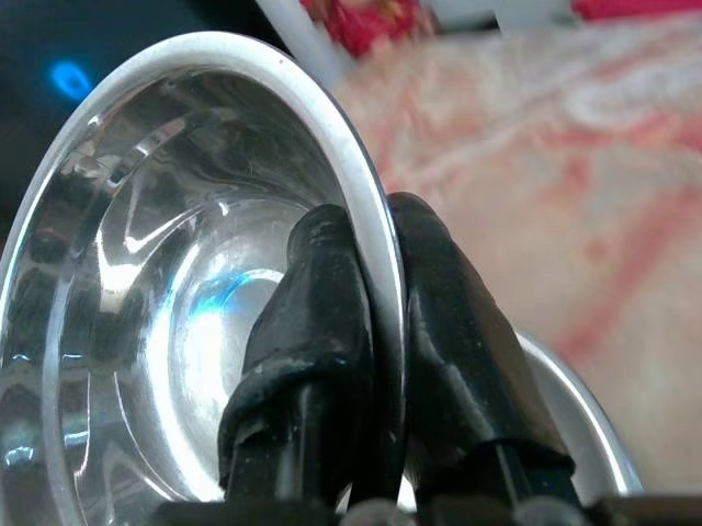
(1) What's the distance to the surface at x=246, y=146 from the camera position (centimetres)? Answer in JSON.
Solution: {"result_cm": 11.9}
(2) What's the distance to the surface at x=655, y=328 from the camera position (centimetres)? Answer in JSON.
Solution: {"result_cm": 19.2}
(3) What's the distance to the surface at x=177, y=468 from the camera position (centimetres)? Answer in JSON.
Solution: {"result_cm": 13.8}
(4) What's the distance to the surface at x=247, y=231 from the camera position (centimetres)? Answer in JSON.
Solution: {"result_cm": 13.7}
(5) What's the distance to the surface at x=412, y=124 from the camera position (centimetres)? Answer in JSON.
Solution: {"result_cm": 46.5}
